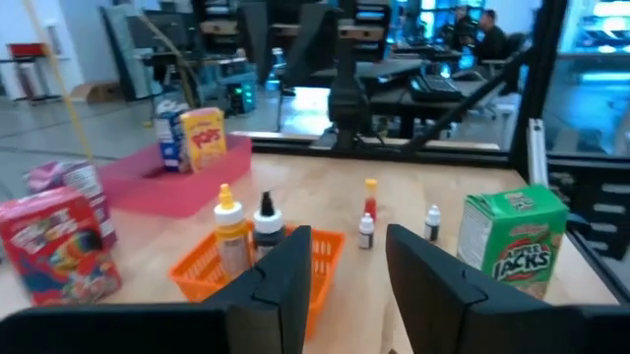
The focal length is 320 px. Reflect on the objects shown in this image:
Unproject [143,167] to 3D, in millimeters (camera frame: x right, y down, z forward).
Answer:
(-346, -25, 629)

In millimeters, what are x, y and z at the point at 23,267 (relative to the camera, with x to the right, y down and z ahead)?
(-272, 81, 291)

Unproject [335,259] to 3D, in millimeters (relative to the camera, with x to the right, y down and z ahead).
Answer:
(17, 77, 312)

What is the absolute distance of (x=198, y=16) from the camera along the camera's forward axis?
294 mm

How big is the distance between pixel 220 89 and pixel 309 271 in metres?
5.125

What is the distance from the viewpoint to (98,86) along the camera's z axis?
17.299 feet

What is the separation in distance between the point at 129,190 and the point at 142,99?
5675 mm

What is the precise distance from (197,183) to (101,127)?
4.934m

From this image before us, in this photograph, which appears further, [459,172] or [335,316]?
[459,172]

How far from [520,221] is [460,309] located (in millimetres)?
243

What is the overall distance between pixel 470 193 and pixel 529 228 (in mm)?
309

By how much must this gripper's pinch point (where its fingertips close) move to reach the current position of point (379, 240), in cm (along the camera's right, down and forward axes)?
(7.5, 6.4, 32.9)

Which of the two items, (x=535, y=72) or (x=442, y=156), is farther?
(x=442, y=156)

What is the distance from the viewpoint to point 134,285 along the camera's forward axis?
1.212 feet

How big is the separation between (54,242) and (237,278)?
1.110ft

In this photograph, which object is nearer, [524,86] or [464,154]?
[524,86]

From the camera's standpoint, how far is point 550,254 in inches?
11.00

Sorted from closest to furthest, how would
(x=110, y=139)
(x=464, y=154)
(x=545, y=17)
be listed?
1. (x=545, y=17)
2. (x=464, y=154)
3. (x=110, y=139)

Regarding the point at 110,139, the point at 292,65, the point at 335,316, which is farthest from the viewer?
the point at 110,139

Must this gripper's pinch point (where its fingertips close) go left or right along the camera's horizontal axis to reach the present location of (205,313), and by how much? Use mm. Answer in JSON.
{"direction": "left", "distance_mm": 23}

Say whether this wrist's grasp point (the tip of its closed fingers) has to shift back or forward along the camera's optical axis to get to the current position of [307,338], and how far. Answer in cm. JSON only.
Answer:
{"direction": "forward", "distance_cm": 18.5}

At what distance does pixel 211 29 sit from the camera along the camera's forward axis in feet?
0.994

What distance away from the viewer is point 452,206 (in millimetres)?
520

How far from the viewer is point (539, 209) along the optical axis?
26.2cm

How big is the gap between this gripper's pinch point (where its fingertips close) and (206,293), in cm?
23.0

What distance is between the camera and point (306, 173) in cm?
66.0

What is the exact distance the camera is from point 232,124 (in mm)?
4143
